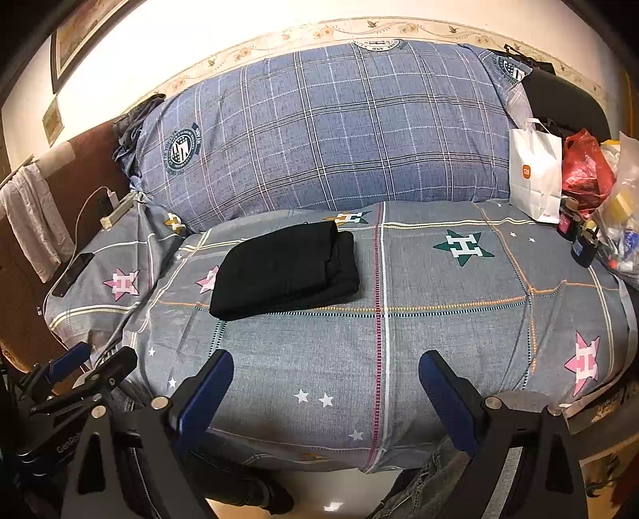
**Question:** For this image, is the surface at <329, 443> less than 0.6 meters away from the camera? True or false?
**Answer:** true

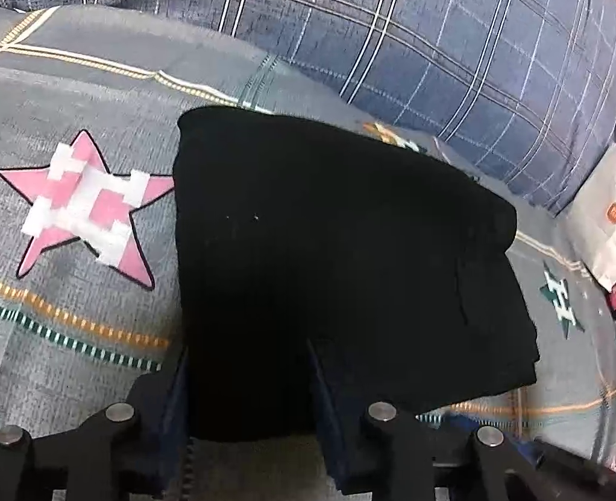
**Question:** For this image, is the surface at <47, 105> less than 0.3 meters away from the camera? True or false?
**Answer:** true

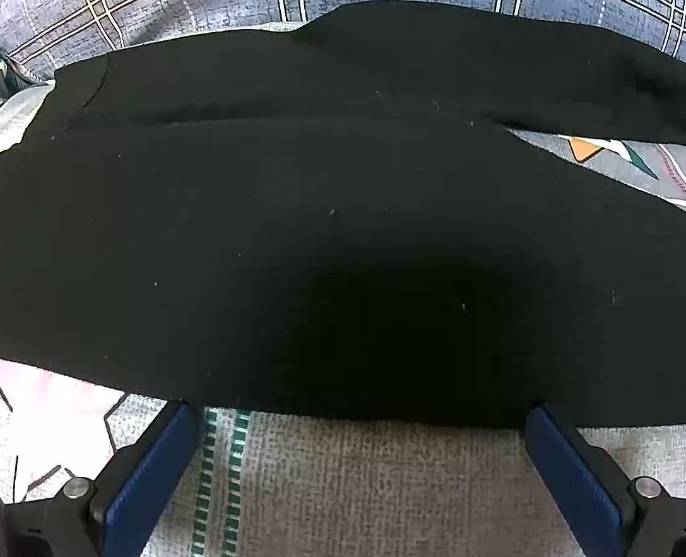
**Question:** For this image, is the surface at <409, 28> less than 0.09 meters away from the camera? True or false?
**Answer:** false

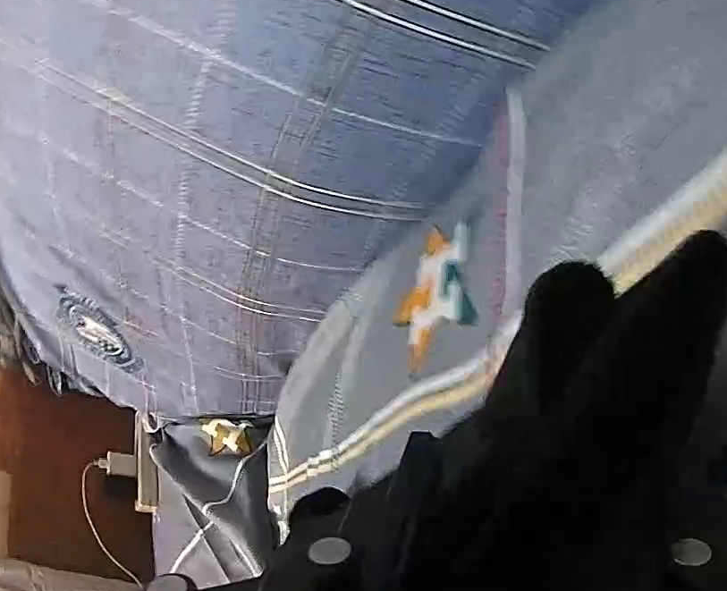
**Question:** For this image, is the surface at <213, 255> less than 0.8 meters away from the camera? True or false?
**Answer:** true

